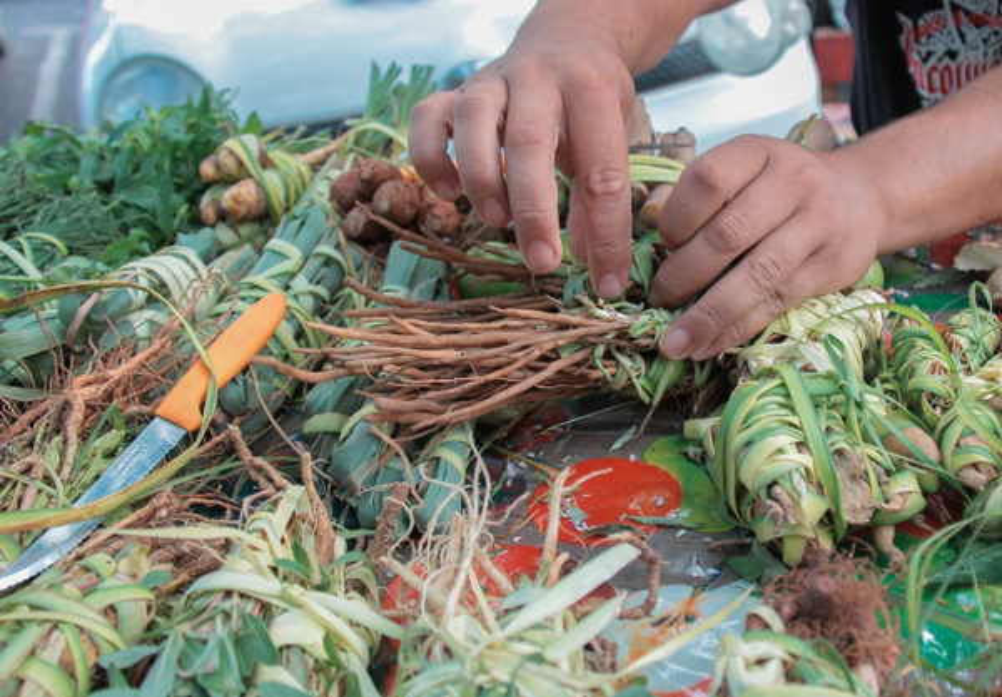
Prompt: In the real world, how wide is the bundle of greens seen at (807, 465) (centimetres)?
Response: 13 centimetres, roughly.

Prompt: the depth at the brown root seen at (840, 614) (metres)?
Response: 0.48 metres or so.

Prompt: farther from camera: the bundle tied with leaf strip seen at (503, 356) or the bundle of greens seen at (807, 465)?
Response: The bundle tied with leaf strip is the farther one.

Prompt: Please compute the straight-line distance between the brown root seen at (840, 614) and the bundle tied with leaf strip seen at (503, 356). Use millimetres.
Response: Around 249 millimetres.

